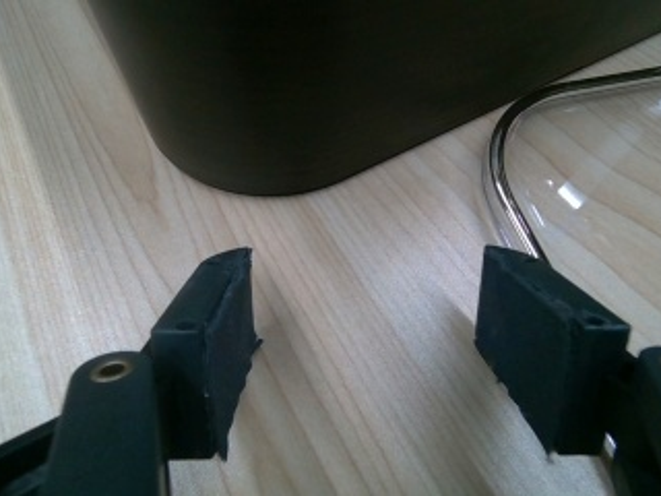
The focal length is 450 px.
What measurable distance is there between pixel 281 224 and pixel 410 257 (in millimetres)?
36

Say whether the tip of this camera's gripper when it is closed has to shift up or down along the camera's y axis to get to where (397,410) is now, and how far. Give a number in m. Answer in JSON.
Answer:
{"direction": "down", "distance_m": 0.029}

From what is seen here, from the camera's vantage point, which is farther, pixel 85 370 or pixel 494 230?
pixel 494 230

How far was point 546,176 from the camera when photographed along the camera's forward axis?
0.432 feet

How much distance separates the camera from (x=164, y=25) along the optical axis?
8.6 centimetres

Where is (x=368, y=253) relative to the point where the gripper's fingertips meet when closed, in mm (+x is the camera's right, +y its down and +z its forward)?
(2, -5, 6)

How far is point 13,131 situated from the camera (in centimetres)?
14.3

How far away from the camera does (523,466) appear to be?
92mm

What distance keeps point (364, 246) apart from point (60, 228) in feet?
0.276

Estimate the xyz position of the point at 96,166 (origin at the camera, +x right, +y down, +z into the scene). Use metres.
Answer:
(-0.071, -0.025, 0.135)

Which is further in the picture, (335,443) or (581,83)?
(581,83)

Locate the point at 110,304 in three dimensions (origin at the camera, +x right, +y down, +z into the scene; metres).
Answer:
(-0.055, 0.014, 0.112)

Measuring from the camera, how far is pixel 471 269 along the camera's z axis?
0.116 meters

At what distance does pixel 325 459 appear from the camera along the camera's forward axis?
3.66 inches

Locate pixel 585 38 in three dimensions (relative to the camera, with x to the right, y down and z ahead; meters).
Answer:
(0.080, -0.066, 0.140)

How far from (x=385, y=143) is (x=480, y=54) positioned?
0.033 meters

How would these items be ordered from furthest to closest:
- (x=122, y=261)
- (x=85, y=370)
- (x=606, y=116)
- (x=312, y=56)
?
1. (x=606, y=116)
2. (x=122, y=261)
3. (x=312, y=56)
4. (x=85, y=370)

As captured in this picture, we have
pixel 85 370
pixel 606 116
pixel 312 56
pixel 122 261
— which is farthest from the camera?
pixel 606 116

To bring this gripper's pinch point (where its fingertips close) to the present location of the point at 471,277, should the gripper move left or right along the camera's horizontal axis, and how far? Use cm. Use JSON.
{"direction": "right", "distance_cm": 2.8}

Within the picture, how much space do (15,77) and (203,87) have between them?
0.107 m

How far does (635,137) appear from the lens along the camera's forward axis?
0.458 feet

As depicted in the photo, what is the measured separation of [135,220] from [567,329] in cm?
10.9

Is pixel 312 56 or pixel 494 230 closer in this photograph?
pixel 312 56

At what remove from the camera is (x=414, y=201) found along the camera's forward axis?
0.128 metres

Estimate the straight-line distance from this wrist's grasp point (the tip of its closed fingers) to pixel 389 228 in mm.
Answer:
18

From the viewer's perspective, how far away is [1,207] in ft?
0.418

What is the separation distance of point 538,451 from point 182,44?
0.363 feet
